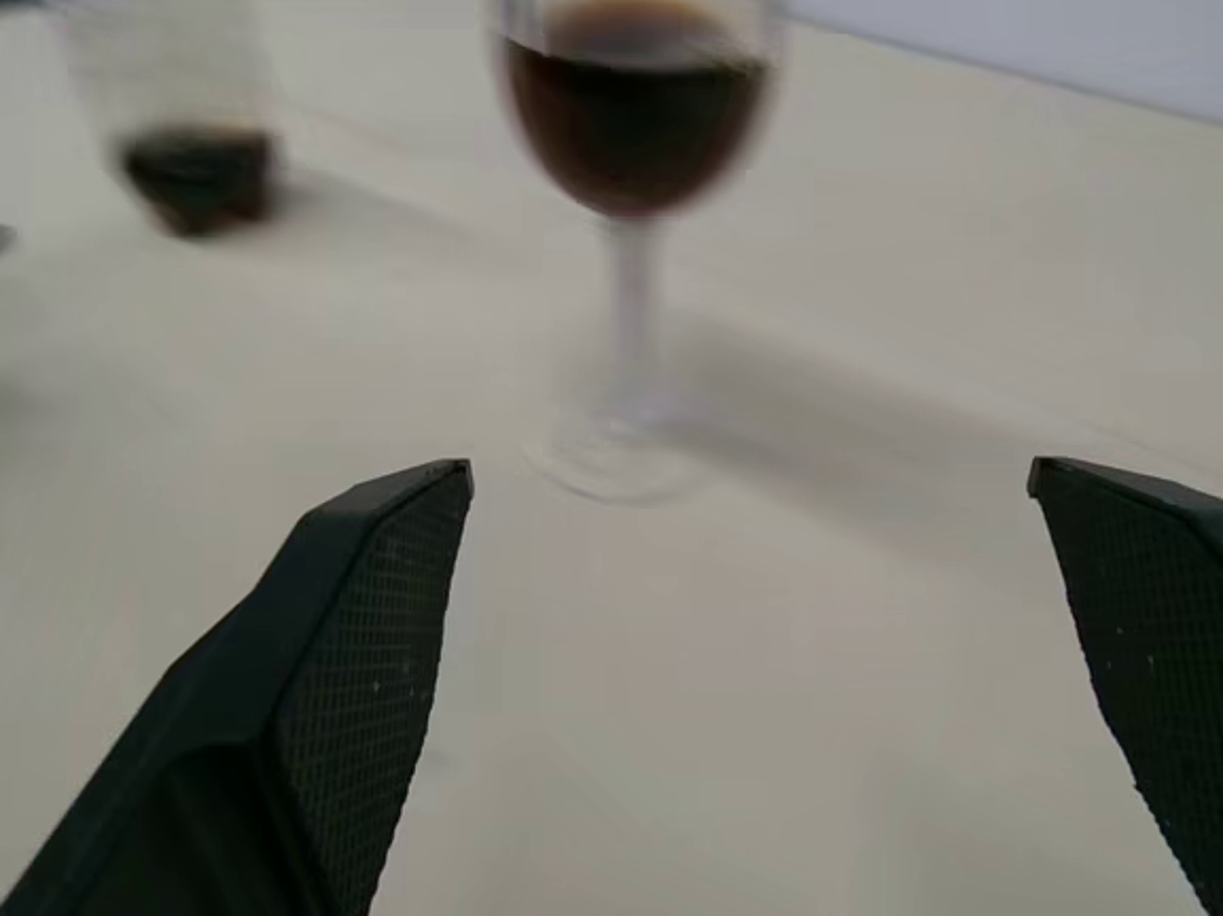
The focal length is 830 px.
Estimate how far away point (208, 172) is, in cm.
35.9
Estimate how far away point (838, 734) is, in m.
0.21
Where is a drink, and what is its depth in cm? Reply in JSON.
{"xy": [204, 179], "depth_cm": 35.9}
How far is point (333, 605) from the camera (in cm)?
6.5
